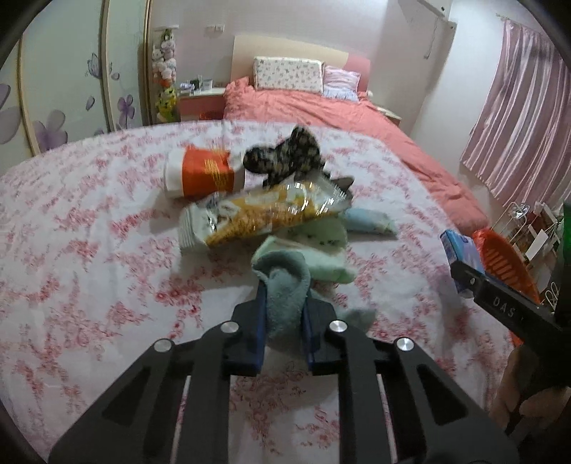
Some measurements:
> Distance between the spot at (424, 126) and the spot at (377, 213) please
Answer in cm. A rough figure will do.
It comes to 318 centimeters.
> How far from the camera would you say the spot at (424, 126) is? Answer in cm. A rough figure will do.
The camera is 235 centimeters from the spot at (424, 126).
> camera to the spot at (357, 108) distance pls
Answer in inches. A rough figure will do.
Looks like 66 inches.
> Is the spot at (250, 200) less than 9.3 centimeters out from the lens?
Nope
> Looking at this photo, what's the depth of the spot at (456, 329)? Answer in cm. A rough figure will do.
Its depth is about 16 centimeters.
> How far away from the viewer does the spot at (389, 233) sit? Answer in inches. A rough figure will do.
Maybe 9 inches.
